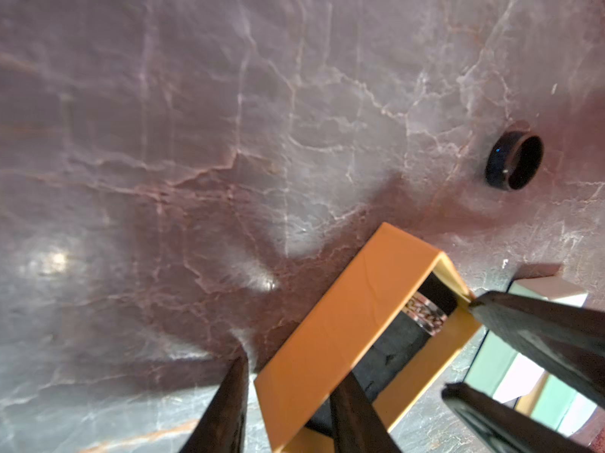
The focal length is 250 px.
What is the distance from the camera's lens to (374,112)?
81 mm

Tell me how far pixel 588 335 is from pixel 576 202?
121mm

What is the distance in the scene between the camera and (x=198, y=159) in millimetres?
65

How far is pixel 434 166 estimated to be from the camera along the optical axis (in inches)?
3.91

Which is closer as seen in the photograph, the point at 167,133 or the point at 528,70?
the point at 167,133

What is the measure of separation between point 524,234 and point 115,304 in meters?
0.187

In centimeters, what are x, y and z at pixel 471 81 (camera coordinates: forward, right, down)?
(9.2, 5.9, -4.8)

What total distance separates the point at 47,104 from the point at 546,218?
0.210 meters

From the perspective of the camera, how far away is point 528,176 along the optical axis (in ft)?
0.377

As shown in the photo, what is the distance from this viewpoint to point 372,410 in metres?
0.070

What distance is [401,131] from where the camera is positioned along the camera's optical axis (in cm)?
8.8

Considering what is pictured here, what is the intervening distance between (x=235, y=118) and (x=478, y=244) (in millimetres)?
126

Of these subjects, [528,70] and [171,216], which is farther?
[528,70]

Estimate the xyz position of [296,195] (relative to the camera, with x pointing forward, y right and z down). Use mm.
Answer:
(80, -2, -9)

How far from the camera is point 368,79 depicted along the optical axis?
0.251 ft

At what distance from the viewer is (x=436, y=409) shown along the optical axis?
0.176 m

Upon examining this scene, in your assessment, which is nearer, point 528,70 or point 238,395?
point 238,395
